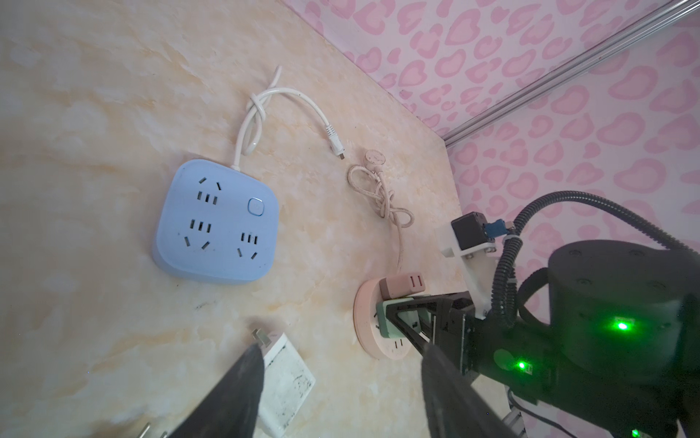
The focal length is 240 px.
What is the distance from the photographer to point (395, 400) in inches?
12.98

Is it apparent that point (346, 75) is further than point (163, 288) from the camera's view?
Yes

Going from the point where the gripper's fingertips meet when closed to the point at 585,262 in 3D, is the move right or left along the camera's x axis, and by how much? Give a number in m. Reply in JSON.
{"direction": "right", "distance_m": 0.144}

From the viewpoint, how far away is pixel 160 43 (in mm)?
258

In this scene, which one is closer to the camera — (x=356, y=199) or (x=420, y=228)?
(x=356, y=199)

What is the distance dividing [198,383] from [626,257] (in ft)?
0.98

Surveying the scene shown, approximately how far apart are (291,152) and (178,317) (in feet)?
0.72

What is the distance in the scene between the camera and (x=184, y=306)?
8.08 inches

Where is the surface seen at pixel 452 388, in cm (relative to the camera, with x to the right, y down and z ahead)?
(3.2, 4.6, 7.0)

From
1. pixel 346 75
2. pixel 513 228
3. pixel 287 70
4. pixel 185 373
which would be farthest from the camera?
pixel 346 75

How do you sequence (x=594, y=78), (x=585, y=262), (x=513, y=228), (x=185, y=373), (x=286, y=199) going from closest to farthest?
1. (x=585, y=262)
2. (x=185, y=373)
3. (x=513, y=228)
4. (x=286, y=199)
5. (x=594, y=78)

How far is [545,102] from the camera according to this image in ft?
2.13

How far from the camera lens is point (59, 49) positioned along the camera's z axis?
200mm

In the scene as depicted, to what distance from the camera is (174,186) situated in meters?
0.20

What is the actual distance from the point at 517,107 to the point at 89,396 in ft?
3.09

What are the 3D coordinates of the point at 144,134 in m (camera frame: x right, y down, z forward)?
(-0.180, -0.072, 0.223)

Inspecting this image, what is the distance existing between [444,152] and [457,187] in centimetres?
11.7

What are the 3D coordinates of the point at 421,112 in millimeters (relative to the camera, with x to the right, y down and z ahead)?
(231, -290, 713)

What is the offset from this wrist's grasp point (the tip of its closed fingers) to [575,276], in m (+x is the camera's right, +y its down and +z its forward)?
(0.134, -0.019, 0.045)

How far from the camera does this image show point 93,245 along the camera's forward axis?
180 millimetres

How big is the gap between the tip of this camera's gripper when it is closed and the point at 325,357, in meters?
0.21

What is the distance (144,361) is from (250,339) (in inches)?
3.12

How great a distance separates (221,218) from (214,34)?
243mm

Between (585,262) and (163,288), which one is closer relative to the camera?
(585,262)

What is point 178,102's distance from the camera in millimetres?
252

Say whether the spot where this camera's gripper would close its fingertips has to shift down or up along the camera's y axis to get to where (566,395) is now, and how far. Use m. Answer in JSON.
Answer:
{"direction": "down", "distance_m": 0.055}

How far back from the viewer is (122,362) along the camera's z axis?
17.2 centimetres
